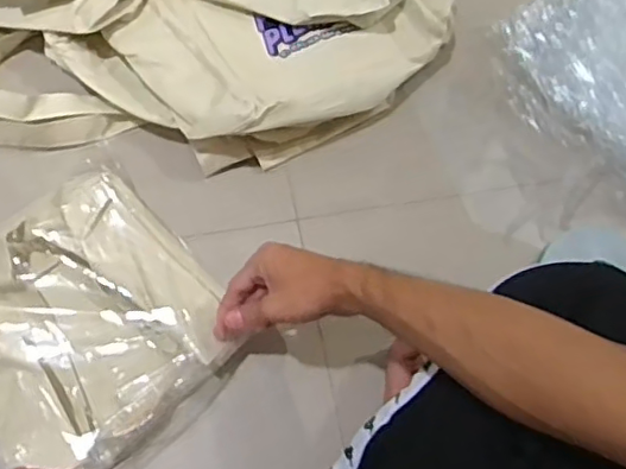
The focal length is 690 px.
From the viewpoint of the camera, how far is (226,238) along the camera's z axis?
0.745 metres

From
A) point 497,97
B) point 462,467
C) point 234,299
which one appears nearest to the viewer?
point 462,467

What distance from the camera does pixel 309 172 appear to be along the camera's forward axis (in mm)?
764

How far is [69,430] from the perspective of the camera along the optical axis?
611 mm

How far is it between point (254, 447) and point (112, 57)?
0.448 meters

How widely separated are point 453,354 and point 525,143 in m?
0.396

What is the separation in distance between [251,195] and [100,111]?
0.647 ft

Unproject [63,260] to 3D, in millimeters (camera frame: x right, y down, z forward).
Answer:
(-250, 26, 676)

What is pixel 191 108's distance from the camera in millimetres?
719

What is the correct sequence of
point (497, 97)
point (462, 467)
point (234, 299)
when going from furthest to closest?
point (497, 97) → point (234, 299) → point (462, 467)

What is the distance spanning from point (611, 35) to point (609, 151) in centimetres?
12.2

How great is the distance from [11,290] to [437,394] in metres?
0.428

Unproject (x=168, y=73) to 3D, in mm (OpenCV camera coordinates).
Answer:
(-156, -173, 734)

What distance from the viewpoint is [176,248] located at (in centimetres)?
68.9

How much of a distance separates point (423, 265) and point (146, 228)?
0.297m

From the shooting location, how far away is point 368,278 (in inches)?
21.27

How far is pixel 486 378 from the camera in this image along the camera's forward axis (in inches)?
17.52

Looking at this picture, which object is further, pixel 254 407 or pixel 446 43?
pixel 446 43

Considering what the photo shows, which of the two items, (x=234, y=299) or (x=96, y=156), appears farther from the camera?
(x=96, y=156)

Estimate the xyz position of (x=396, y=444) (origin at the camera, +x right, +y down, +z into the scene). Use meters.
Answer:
(0.066, 0.169, 0.551)

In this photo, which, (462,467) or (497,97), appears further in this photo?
(497,97)

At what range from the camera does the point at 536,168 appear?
2.588ft

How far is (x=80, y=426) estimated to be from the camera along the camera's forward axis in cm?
62.4
